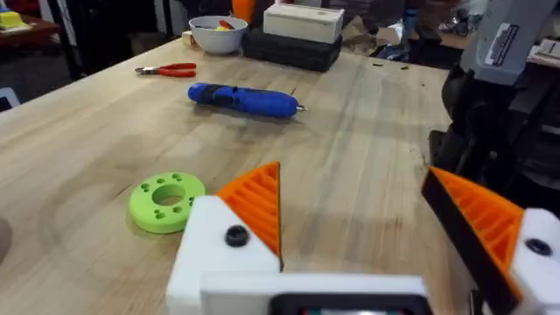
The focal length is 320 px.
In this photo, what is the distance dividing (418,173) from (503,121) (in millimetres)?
128

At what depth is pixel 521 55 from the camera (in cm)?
35.5

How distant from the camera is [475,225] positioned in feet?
0.522

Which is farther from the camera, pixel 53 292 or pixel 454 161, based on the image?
pixel 454 161

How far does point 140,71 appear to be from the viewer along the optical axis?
2.334 ft

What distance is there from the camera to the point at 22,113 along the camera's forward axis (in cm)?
54.7

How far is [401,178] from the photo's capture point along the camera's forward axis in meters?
0.465

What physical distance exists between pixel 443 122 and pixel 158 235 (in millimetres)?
545

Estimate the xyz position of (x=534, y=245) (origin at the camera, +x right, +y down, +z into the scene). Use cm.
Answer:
(11.1, 3.7, 13.8)

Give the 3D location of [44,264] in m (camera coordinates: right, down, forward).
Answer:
(-0.231, 0.103, 0.315)

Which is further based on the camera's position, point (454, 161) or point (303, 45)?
point (303, 45)

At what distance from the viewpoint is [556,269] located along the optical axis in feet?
0.417

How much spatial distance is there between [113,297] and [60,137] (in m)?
0.317

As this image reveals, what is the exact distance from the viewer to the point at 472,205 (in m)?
0.167

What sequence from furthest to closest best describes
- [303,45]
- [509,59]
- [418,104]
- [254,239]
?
[303,45], [418,104], [509,59], [254,239]

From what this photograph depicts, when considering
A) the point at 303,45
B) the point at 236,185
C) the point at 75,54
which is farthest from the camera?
the point at 75,54

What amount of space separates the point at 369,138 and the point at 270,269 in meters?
0.466

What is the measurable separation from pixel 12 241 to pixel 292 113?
0.420 meters

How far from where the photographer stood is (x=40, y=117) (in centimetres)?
53.7

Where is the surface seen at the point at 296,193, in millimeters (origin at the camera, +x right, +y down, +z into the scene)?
(25, 44, 423)

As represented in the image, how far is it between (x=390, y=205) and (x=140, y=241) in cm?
30.6

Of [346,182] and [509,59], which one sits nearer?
[509,59]

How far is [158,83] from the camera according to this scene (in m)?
0.679
